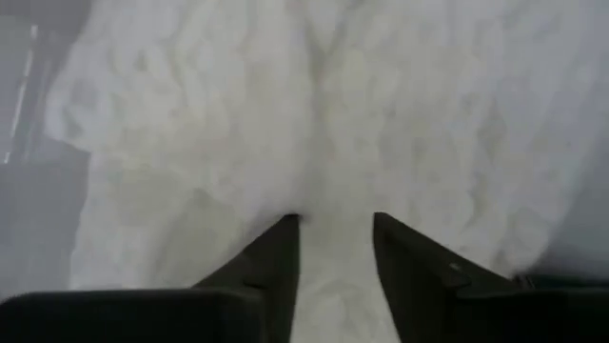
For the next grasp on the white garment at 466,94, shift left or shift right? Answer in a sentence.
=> In this image, the white garment at 466,94 sits on the gripper's right.
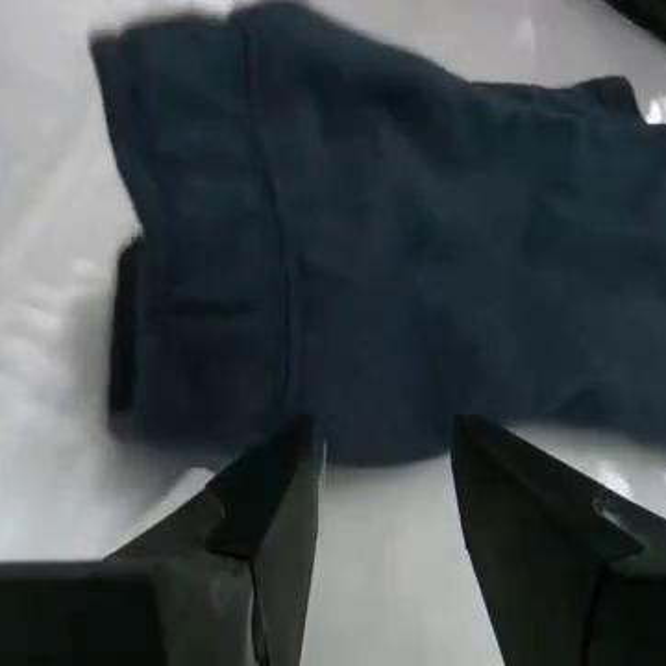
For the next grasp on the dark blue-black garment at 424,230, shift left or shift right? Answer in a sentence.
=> In this image, the dark blue-black garment at 424,230 sits on the gripper's right.
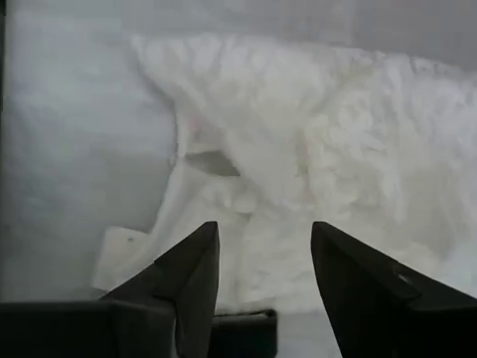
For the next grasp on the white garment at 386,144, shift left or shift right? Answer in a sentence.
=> In this image, the white garment at 386,144 sits on the gripper's right.
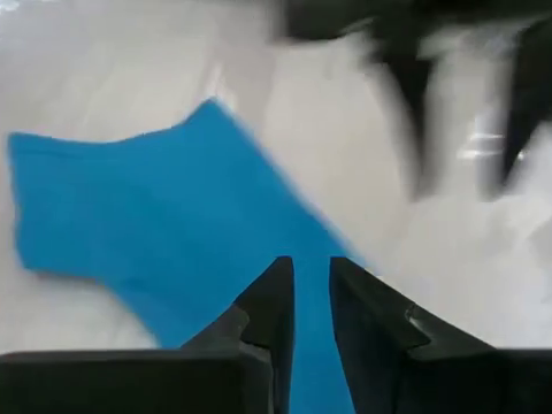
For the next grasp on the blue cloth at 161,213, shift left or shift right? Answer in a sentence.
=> In this image, the blue cloth at 161,213 sits on the gripper's left.
